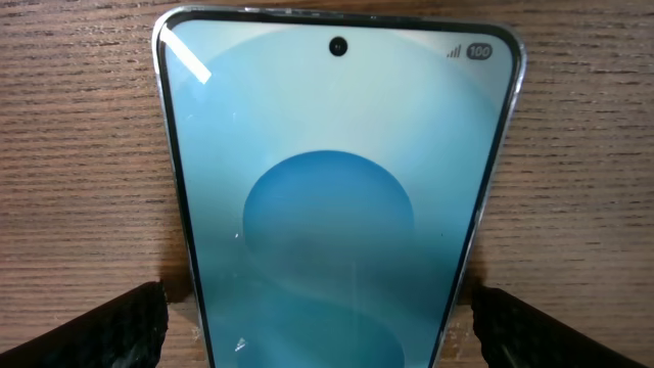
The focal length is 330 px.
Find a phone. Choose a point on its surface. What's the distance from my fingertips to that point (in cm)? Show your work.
Where the fingertips would meet: pixel (324, 302), depth ≈ 9.5 cm
Phone: pixel (337, 111), depth ≈ 7.3 cm
Forward = object depth - fingertip depth = 7.3 - 9.5 = -2.2 cm
Right of the fingertips ≈ 0.3 cm
Down from the fingertips ≈ -5.0 cm
Distance = √(forward² + right² + down²) = √((-2.2)² + 0.3² + (-5.0)²) = 5.5 cm
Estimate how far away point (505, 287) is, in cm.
9.9
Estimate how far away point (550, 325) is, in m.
0.070
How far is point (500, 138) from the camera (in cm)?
7.7
